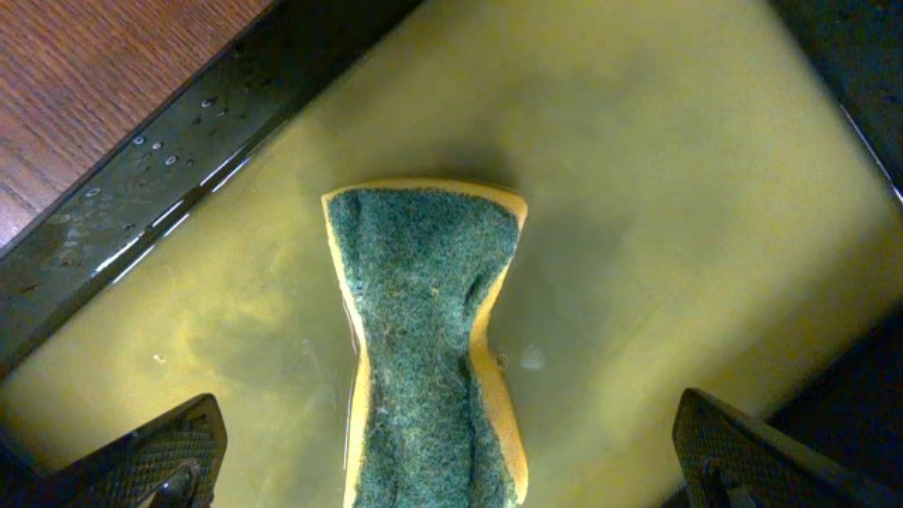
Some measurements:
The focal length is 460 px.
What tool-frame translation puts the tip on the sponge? Left by 0.6 cm, up by 2.7 cm, forward by 3.3 cm
